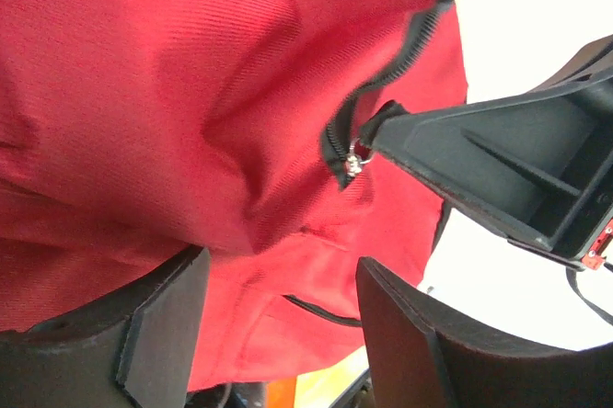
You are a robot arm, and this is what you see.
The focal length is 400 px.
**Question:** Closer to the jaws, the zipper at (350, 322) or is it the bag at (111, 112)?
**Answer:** The bag is closer.

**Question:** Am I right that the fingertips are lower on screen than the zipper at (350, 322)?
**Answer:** No.

